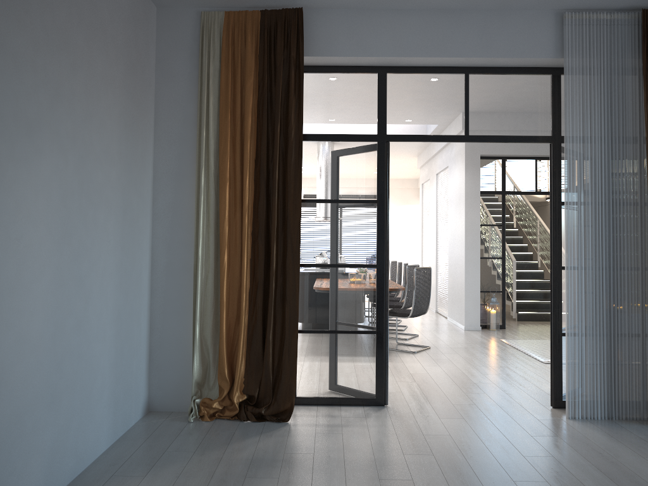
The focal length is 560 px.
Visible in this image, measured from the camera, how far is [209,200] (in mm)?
4190

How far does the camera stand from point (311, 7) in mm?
4283

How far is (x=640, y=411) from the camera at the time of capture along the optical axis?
4140 mm

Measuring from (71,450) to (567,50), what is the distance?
4.24 metres

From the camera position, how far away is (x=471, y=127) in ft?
14.7

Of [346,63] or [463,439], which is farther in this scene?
[346,63]

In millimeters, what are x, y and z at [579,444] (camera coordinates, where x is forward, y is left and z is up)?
(3587, -1632, -1382)

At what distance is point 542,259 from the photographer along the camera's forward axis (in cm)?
1106

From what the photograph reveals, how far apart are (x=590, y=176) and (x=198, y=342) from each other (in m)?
3.17

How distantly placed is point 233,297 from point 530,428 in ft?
7.53

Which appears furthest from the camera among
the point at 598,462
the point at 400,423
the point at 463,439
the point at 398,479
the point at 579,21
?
the point at 579,21

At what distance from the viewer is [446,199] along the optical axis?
10132 mm

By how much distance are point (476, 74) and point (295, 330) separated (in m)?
2.48

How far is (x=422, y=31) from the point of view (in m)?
4.29

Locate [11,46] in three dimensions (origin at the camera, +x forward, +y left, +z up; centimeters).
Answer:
(236, 132, 76)

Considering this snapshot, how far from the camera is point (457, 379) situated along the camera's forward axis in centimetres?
535

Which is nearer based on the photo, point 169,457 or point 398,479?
point 398,479

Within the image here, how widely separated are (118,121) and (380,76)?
206cm

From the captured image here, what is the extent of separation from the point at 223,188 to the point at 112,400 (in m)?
1.62

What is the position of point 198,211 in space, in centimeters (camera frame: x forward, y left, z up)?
(421, 94, 12)

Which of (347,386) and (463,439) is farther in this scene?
(347,386)

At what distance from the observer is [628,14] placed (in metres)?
4.25

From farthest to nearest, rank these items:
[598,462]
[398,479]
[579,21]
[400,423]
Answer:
[579,21], [400,423], [598,462], [398,479]
